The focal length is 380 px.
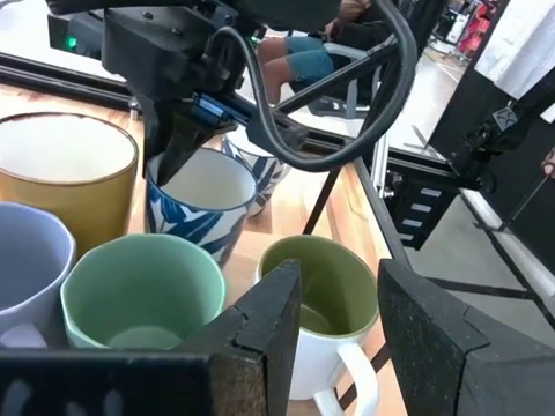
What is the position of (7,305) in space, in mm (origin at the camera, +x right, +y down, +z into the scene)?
(-192, 70, 282)

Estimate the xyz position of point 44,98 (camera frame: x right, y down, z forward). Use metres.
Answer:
(-0.371, -0.175, 0.631)

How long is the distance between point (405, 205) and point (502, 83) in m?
2.402

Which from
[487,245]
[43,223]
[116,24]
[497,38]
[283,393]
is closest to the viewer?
[283,393]

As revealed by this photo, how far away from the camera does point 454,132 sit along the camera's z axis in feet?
10.036

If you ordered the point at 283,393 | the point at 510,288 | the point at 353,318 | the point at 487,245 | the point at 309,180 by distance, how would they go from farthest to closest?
the point at 487,245 > the point at 510,288 > the point at 309,180 > the point at 353,318 > the point at 283,393

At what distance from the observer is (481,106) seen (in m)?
2.752

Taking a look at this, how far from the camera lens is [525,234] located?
2.309 meters

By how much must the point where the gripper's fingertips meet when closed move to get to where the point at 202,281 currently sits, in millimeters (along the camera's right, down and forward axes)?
(-69, 29, 149)

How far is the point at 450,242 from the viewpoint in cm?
228.4

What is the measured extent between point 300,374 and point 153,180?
0.173 metres

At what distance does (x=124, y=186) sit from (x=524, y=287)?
2442mm

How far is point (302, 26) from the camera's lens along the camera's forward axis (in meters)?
0.205

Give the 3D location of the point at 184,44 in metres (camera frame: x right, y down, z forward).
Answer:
(-0.052, -0.092, 0.216)

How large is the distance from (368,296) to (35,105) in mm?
593

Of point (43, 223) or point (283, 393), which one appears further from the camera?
point (43, 223)

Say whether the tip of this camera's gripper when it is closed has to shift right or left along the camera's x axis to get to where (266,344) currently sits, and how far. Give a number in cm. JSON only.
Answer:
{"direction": "left", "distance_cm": 2.1}

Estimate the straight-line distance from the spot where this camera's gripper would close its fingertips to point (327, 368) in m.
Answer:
0.164

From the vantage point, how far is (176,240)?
257 mm

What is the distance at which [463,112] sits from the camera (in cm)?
295.2

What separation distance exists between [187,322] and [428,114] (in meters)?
3.669

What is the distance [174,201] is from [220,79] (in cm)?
9.1

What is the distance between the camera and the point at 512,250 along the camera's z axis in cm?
231.1

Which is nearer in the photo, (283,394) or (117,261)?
(283,394)

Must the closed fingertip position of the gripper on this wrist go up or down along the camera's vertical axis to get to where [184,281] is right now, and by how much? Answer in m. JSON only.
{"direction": "down", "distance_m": 0.032}

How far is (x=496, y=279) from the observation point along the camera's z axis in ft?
6.835

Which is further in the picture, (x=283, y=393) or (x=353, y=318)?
(x=353, y=318)
